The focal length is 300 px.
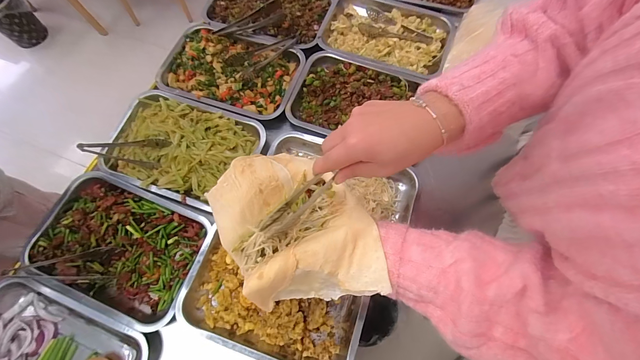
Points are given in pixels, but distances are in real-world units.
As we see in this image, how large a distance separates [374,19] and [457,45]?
0.711 feet

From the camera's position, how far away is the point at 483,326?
312 mm

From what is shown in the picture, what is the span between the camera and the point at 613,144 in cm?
20.5

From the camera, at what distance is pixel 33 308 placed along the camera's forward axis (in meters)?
0.516

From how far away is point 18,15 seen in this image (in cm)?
147.5

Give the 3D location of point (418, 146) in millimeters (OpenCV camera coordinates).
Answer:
(93, -32, 282)

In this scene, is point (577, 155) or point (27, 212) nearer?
point (577, 155)

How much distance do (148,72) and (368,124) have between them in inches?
73.46

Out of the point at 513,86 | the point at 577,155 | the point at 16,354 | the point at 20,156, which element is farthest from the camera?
the point at 20,156

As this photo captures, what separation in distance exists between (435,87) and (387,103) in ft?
0.157

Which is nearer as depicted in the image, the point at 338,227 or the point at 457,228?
the point at 338,227

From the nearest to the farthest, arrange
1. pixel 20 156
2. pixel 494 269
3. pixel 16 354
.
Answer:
pixel 494 269 < pixel 16 354 < pixel 20 156

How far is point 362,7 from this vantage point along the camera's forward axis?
0.764 meters

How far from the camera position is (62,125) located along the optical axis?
151.0 centimetres

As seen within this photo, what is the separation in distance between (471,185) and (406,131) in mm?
439

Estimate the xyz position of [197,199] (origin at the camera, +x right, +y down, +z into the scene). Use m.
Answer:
(-0.236, 0.037, 0.572)

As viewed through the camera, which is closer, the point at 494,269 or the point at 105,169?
the point at 494,269

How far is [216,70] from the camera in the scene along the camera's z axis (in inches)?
26.88

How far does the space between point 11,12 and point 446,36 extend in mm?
2018

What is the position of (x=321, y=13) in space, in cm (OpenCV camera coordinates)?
(0.3, -42.0, 74.9)

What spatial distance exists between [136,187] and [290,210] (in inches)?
14.38

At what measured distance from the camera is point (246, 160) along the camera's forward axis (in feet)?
1.264

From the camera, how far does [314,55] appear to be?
68.4 cm
